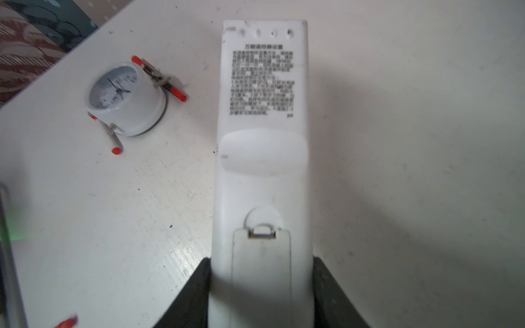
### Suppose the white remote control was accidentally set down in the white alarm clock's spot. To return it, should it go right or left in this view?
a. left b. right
b

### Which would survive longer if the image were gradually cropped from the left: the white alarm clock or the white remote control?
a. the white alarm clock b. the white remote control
b

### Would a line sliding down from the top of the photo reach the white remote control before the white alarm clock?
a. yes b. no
b

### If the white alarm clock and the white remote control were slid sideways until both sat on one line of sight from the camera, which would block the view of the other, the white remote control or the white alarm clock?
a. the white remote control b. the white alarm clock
a

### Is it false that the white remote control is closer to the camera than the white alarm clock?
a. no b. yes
a

